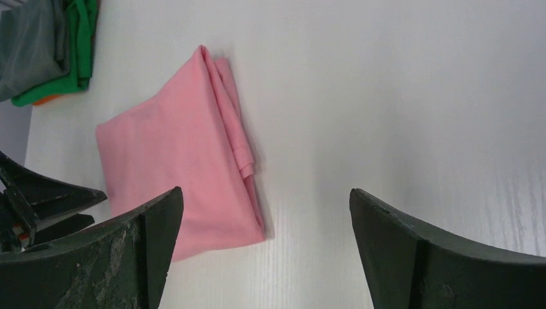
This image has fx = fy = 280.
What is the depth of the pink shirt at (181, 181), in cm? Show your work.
Physical span ≈ 21.0 cm
Edge pixels: (161, 89), (197, 253)
Span in pixels = √((197 - 161)² + (253 - 89)²) = 168 px
Depth = focal length · physical span / span in pixels = 280 · 21.0 / 168 = 35.0 cm
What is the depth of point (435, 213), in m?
0.20
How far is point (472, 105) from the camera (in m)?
0.20
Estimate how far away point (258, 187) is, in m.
0.28
